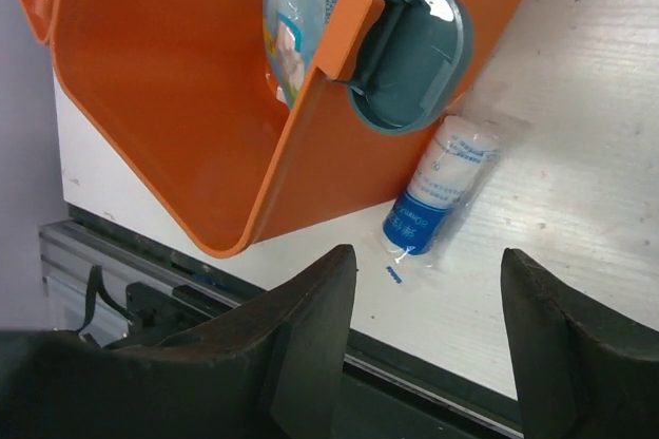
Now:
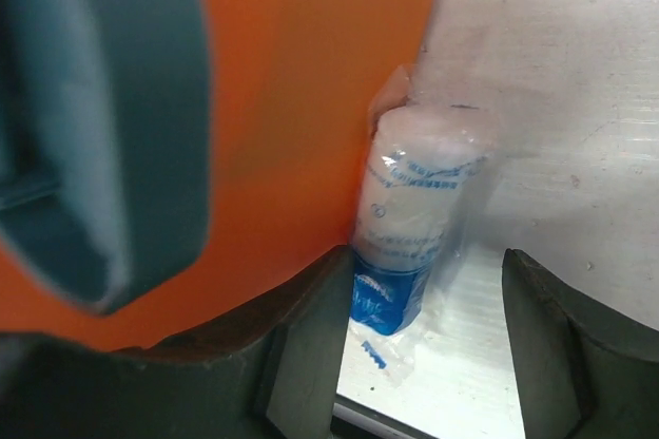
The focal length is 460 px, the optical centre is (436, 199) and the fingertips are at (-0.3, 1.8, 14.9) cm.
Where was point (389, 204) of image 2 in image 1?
[442, 163]
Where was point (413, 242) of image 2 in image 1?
[448, 190]
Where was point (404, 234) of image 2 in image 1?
[444, 184]
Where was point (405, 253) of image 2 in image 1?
[441, 196]
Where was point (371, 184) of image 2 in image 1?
[435, 149]
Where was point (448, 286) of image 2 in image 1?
[455, 233]
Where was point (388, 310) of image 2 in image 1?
[419, 235]
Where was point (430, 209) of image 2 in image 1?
[462, 172]
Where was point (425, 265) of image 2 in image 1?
[450, 208]
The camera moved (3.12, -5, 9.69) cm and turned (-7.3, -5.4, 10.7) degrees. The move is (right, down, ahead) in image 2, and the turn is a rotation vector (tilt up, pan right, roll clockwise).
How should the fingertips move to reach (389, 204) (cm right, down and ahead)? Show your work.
Match in image 1: (442, 163)
Lens distortion: small
Without the rotation = (442, 163) rotated by (7.3, 5.4, -10.7) degrees = (473, 98)
Parallax in y = 98 − 204 = -106 px
Pixels from centre = 98 − 199 = -101 px
Depth = (focal length × move down − pixels from centre × move ahead) ÷ parallax = (460 × (-5) − (-101) × 9.69) ÷ (-106) = (-2300 − (-978.69)) ÷ (-106) = -1321.31 ÷ (-106) = 12.5 cm
Right of the camera = (x − centre x) × depth ÷ focal length = (389 − 436) × 12.5 ÷ 460 = -1.3 cm
Down from the camera = (y − centre y) × depth ÷ focal length = (204 − 199) × 12.5 ÷ 460 = 0.1 cm
From the fingertips = (right, down, depth) − fingertips = (-1.3, 0.1, 12.5) − (-0.3, 1.8, 14.9) = (-1.0, -1.7, -2.4) cm
Between the fingers? no
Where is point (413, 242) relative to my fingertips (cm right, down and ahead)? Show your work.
Match in image 1: (448, 190)
Lens distortion: small
Without the rotation = (448, 190) rotated by (7.3, 5.4, -10.7) degrees = (484, 125)
Parallax in y = 125 − 242 = -117 px
Pixels from centre = 125 − 199 = -74 px
Depth = (focal length × move down − pixels from centre × move ahead) ÷ parallax = (460 × (-5) − (-74) × 9.69) ÷ (-117) = (-2300 − (-717.06)) ÷ (-117) = -1582.94 ÷ (-117) = 13.5 cm
Right of the camera = (x − centre x) × depth ÷ focal length = (413 − 436) × 13.5 ÷ 460 = -0.7 cm
Down from the camera = (y − centre y) × depth ÷ focal length = (242 − 199) × 13.5 ÷ 460 = 1.3 cm
From the fingertips = (right, down, depth) − fingertips = (-0.7, 1.3, 13.5) − (-0.3, 1.8, 14.9) = (-0.4, -0.5, -1.4) cm
Between the fingers? maybe
